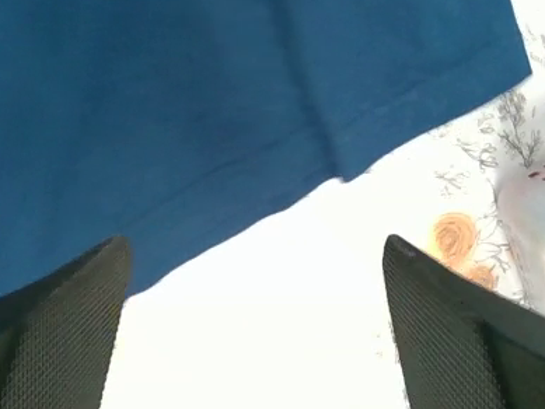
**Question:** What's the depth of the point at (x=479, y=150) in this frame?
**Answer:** 31.6 cm.

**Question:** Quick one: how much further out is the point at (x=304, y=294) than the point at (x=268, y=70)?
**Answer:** 5.7 cm.

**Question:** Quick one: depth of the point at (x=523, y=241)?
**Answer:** 28.9 cm.

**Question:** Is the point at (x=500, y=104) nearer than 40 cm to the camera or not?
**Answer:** Yes.

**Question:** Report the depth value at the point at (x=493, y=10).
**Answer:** 27.8 cm.

